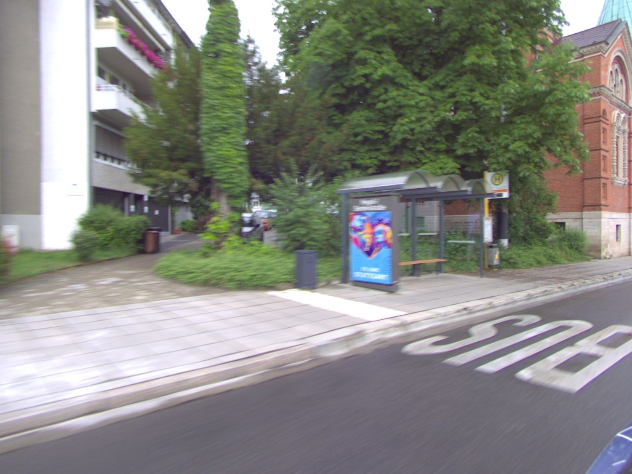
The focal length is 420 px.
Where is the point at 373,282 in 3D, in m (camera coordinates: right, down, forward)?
(1.32, 1.01, 9.83)

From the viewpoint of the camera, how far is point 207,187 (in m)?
13.6

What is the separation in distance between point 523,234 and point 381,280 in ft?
44.1

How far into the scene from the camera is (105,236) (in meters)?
16.5

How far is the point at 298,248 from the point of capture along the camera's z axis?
11.4 meters

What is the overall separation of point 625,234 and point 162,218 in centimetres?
2891

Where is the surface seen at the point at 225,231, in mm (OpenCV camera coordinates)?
(-2516, -136, 11469)

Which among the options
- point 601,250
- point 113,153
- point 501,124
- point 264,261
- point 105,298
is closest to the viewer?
point 105,298

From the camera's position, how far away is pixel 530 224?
2205 centimetres

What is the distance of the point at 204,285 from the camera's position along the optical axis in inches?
369

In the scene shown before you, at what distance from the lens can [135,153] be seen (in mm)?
13026

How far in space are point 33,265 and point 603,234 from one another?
86.0 feet

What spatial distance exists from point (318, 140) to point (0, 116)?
13.6m

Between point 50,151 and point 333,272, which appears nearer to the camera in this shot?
point 333,272

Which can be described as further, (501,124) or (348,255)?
(501,124)

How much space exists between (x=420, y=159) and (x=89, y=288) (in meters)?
11.7

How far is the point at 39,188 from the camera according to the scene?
1785 centimetres

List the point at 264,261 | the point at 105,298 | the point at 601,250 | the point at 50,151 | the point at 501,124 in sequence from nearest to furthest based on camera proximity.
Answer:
the point at 105,298 → the point at 264,261 → the point at 501,124 → the point at 50,151 → the point at 601,250

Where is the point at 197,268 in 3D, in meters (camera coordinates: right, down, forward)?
(-2.86, 0.73, 9.92)

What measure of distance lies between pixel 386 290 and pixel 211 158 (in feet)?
18.9

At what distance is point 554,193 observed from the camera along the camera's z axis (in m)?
20.8

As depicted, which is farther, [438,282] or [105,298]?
[438,282]

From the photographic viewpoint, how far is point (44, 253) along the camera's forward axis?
604 inches
